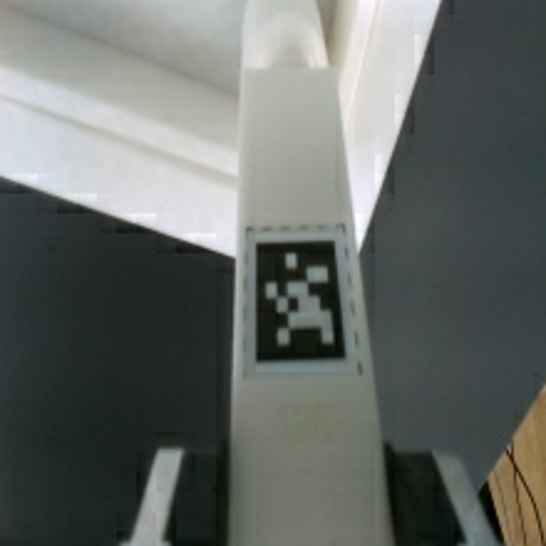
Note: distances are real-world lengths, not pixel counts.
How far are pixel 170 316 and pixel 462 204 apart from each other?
162mm

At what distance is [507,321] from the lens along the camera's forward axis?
9.33 inches

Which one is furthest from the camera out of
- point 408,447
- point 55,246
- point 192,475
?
point 408,447

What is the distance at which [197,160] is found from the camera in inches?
6.10

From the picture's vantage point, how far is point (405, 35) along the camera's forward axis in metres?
0.138

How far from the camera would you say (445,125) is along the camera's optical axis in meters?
0.185

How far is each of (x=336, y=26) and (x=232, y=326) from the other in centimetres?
11.5

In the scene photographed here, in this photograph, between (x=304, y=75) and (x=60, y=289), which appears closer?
(x=304, y=75)

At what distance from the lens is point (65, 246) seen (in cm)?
20.3

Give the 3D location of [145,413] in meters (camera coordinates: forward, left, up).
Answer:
(0.256, 0.083, -0.051)

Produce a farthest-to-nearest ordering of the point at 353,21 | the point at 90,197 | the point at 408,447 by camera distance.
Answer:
the point at 408,447, the point at 90,197, the point at 353,21

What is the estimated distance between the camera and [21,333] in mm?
225

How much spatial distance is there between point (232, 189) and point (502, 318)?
0.177 metres

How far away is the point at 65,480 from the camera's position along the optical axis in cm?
28.0

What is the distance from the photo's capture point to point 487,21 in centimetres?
16.7

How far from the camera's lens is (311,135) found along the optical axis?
9.6cm

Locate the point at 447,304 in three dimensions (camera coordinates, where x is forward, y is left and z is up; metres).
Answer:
(0.229, -0.103, -0.010)

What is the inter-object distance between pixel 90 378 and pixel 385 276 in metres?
0.179

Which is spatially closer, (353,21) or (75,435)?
(353,21)

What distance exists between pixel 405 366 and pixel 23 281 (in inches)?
8.75

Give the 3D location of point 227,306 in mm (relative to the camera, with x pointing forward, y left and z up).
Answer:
(223, 26, -11)

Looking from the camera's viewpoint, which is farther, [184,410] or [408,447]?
[408,447]

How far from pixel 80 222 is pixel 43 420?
102 millimetres
